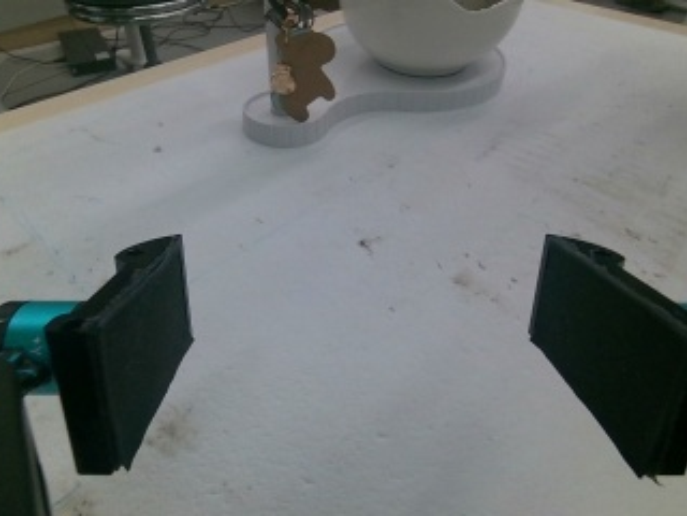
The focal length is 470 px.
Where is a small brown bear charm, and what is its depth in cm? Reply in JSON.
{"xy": [305, 48], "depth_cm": 27.2}
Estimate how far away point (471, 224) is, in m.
0.253
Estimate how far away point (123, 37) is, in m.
2.037
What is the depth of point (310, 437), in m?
0.165
